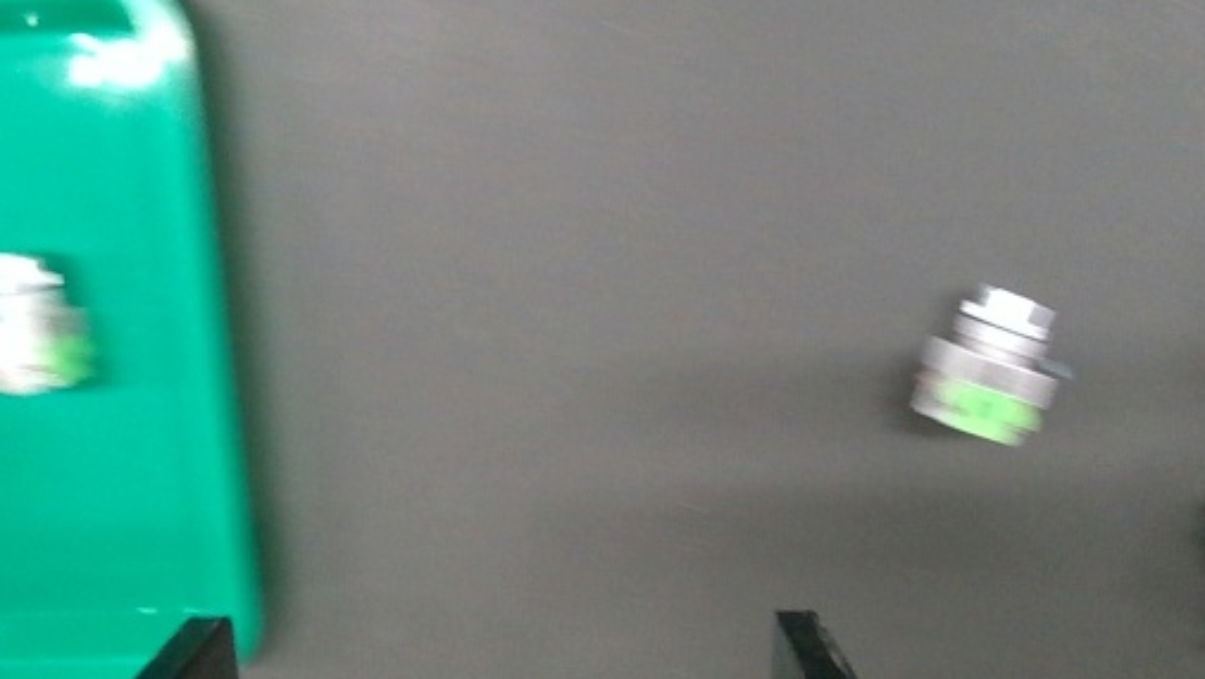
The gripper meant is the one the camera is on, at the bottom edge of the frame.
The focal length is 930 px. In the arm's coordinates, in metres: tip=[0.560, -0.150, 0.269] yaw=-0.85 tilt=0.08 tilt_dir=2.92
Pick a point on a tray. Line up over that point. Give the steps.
Tray: at (13, 537)
Where the gripper would land: (581, 382)
Offset right in the picture ≈ -0.288 m
Offset up in the picture ≈ -0.078 m
Picture right, in the arm's axes = (cos(yaw), sin(yaw)) = (cos(-0.85), sin(-0.85)) = (0.660, -0.751)
Picture up, in the arm's axes = (-sin(yaw), cos(yaw)) = (0.751, 0.660)
Move = offset right × picture right + offset up × picture up = -0.288 × (0.660, -0.751) + (-0.078) × (0.751, 0.660) = (-0.249, 0.165) m
New position = tip + move = (0.560, -0.150) + (-0.249, 0.165) = (0.311, 0.015) m
Length of the move = √((-0.249)² + 0.165²) = 0.299 m
Lined up before moving (within 0.02 m)? 0.299 ≥ 0.02, so no
